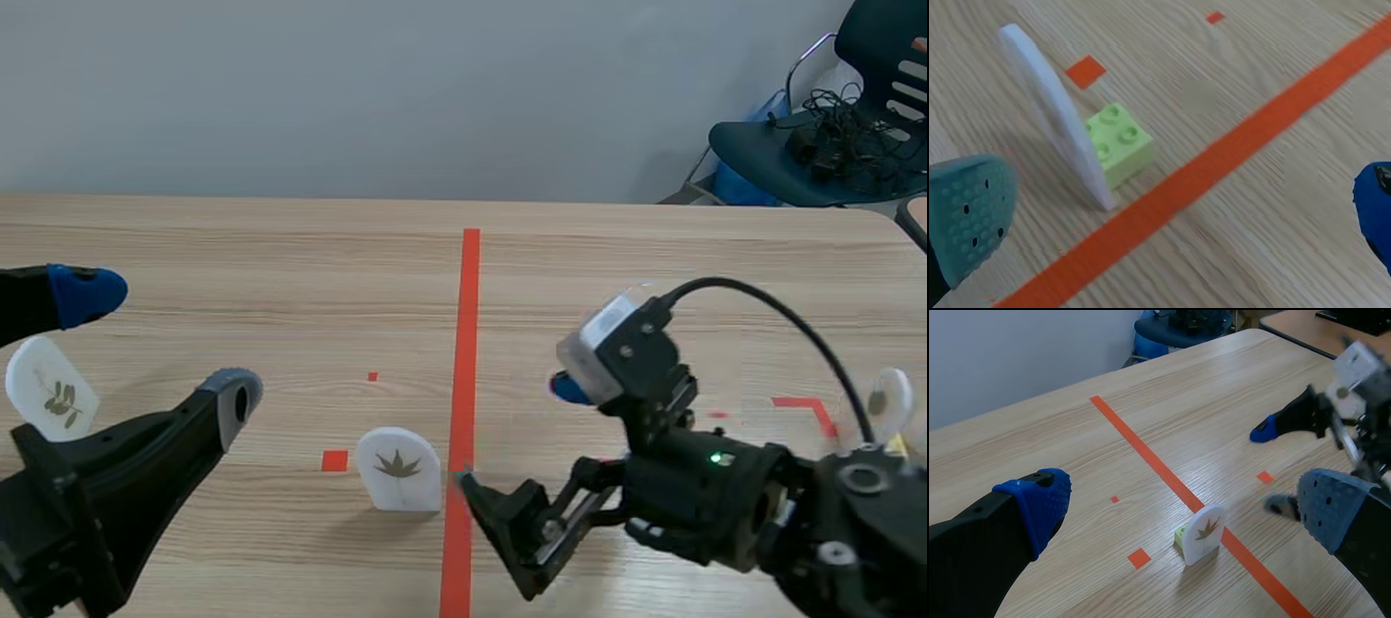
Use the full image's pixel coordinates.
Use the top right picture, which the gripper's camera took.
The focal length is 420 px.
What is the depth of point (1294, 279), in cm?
19.2
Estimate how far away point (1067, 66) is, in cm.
25.9
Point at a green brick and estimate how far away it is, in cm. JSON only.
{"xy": [1119, 139], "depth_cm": 20.8}
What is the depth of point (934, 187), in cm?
8.4
